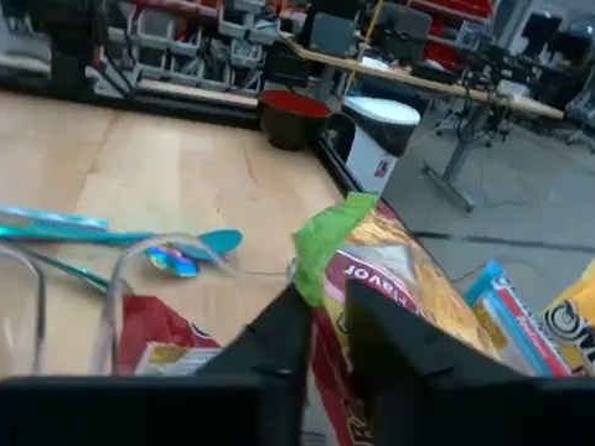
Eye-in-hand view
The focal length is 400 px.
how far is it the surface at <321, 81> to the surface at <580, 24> 353 centimeters
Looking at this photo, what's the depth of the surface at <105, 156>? 46 centimeters
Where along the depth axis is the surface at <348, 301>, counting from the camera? 9 centimeters
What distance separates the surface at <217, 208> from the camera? 43 centimeters
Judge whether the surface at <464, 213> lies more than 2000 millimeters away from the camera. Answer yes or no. Yes
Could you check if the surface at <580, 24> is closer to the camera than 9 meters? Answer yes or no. Yes
